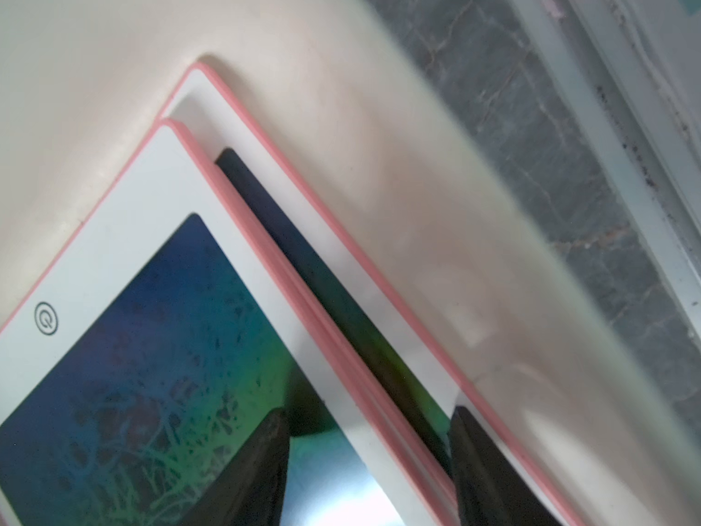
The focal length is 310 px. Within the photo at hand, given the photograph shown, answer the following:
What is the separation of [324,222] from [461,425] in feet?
0.23

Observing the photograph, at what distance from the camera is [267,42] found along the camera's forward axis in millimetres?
100

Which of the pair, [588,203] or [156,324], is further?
[156,324]

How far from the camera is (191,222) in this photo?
101 millimetres

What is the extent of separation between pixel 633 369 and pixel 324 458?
95 millimetres

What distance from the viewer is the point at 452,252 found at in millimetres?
95

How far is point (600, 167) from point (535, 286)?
0.04 m

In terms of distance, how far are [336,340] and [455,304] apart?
0.128 feet

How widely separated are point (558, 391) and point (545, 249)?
0.134ft

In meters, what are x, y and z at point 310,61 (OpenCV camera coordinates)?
(-0.012, -0.060, 0.098)

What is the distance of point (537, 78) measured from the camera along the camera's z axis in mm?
85

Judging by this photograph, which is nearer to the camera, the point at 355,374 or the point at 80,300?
the point at 355,374

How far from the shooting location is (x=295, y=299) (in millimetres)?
96

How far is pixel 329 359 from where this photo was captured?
0.09 m

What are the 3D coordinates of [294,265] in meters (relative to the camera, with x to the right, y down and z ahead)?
(-0.018, 0.000, 0.102)

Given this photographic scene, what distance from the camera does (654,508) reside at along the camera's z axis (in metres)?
0.09

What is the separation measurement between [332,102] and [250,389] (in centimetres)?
9.0

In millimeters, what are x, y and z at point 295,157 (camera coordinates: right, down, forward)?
(-18, -32, 103)

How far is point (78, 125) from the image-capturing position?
0.387 ft

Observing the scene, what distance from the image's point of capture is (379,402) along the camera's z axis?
0.10 meters

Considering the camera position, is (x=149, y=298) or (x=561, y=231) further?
(x=149, y=298)
